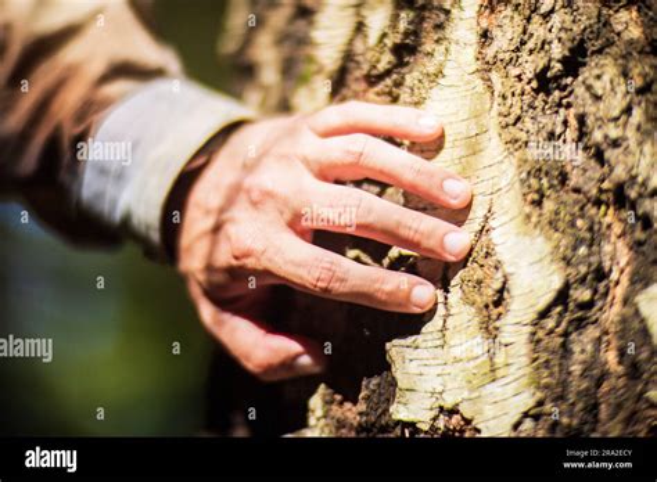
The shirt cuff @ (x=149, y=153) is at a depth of 47.5 cm.
